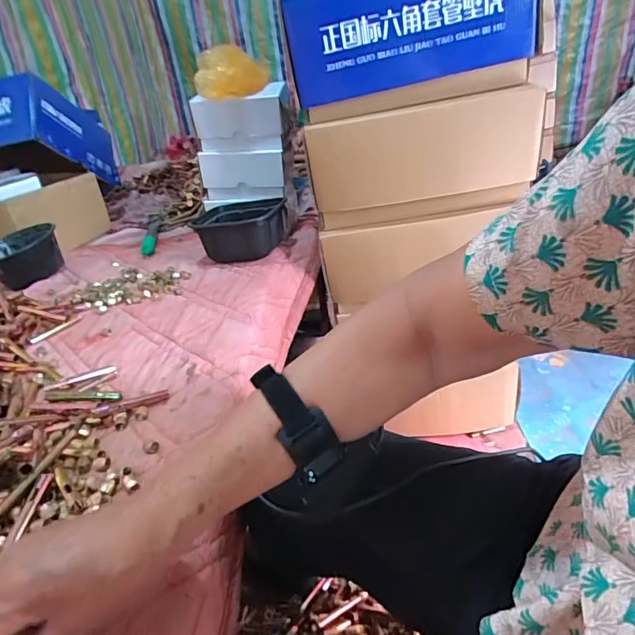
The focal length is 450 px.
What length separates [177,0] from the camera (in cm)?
215.8

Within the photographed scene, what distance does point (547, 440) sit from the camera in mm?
988

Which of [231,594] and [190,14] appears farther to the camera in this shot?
[190,14]

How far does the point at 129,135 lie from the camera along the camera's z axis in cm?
195.5

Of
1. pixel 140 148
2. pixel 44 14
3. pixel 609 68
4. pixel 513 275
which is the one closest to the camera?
pixel 513 275

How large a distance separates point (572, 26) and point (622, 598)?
268.2cm

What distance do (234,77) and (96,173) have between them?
53.0 centimetres

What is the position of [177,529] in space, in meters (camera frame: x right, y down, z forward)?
(-0.089, 0.136, 0.287)

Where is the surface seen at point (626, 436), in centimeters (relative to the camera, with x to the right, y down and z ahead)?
(17.3, 6.7, 25.2)

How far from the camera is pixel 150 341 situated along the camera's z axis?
64.9 cm

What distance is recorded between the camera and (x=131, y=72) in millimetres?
1968

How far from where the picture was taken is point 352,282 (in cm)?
86.2

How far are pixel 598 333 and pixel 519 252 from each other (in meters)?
0.06

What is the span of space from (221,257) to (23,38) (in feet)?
3.96

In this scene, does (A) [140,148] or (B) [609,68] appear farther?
(B) [609,68]

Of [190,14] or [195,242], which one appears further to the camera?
[190,14]

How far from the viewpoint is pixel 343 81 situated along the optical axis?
72.1 cm

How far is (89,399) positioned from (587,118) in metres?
2.73

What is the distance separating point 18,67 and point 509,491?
1.76 meters

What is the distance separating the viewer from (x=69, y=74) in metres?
1.60

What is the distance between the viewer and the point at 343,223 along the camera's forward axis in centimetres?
81.1

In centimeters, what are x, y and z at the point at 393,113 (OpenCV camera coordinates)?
(12.3, -33.3, 73.1)

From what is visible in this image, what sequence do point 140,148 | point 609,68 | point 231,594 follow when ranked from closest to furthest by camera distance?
1. point 231,594
2. point 140,148
3. point 609,68
